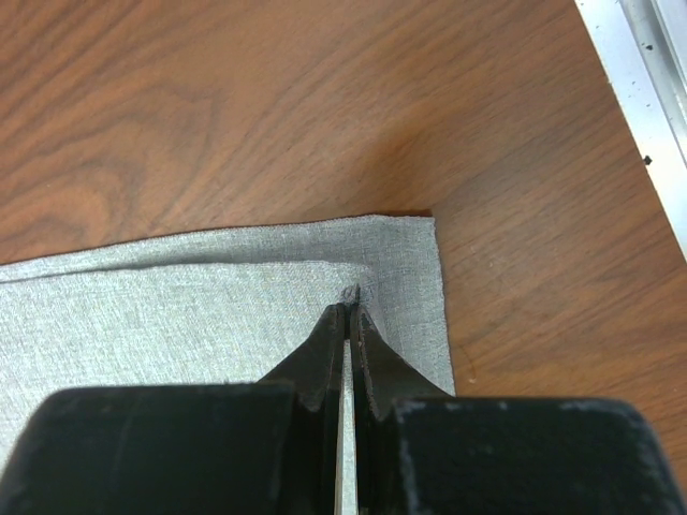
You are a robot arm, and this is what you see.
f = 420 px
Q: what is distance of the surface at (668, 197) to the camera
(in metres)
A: 0.165 metres.
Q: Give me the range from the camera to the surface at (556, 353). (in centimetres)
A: 19.4 centimetres.
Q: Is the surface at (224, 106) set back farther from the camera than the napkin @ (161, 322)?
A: No.
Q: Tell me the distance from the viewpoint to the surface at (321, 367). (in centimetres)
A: 8.9 centimetres.
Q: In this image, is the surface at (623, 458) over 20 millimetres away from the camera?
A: Yes.
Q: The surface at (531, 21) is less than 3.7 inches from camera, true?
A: No.
